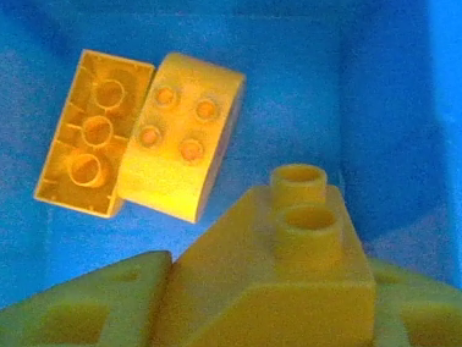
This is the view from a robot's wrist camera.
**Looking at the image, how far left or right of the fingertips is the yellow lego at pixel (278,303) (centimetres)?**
0.3 right

